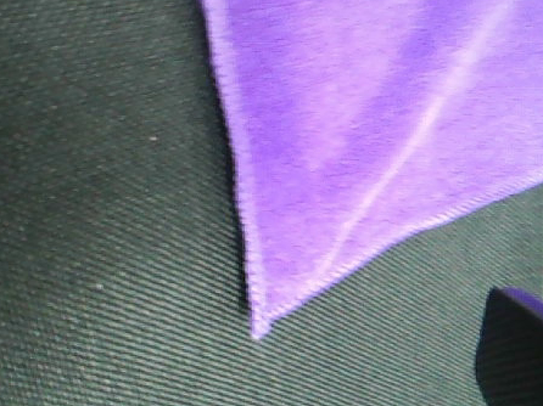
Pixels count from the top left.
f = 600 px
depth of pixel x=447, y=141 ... 21.8 cm.
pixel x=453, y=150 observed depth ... 22.2 cm.
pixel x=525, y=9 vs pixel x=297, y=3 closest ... Pixel x=297, y=3.
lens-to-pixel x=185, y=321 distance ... 17.0 cm.
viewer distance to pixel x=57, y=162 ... 13.4 cm.
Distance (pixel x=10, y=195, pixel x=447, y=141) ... 15.0 cm.
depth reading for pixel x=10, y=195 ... 13.0 cm.
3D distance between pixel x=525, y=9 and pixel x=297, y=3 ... 10.7 cm.
